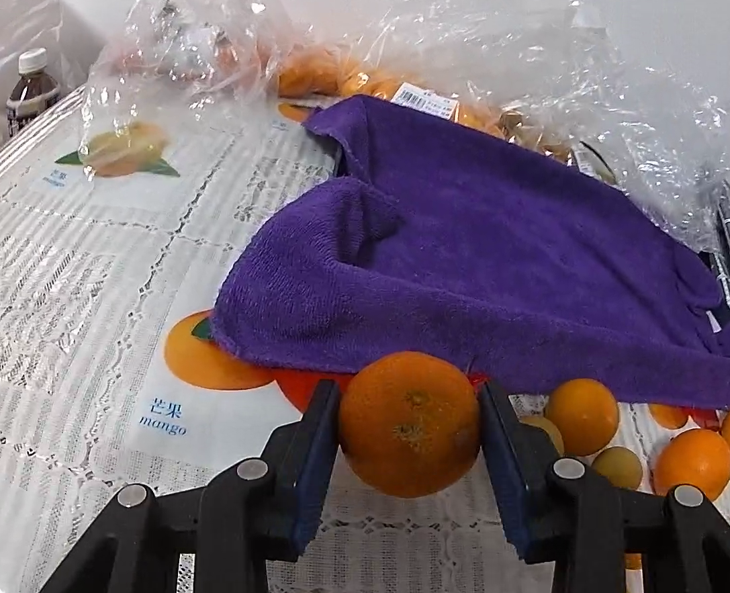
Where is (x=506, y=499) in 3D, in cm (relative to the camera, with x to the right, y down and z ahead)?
(2.9, 4.3, 7.6)

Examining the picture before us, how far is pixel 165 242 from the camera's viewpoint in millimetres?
183

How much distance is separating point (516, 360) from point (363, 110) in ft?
0.662

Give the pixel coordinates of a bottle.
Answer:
[31, 88]

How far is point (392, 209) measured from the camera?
0.225 m

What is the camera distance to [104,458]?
11.0 cm

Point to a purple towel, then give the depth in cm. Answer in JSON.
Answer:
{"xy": [483, 263], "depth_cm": 23.4}

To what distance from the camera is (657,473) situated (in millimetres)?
148

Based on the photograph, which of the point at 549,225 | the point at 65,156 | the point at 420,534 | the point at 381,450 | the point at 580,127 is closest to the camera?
the point at 381,450

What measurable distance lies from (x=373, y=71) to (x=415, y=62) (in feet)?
0.147

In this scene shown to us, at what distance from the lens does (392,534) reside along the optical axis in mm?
121

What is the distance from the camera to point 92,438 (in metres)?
0.112

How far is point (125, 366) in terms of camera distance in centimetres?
13.5

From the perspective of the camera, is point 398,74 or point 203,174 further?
point 398,74

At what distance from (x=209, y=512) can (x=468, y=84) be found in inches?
16.52

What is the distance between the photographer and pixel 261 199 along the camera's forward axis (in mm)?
227

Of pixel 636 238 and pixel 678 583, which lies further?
pixel 636 238

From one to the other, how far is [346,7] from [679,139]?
392mm

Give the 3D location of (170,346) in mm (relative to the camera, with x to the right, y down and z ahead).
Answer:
(-75, 20, 146)
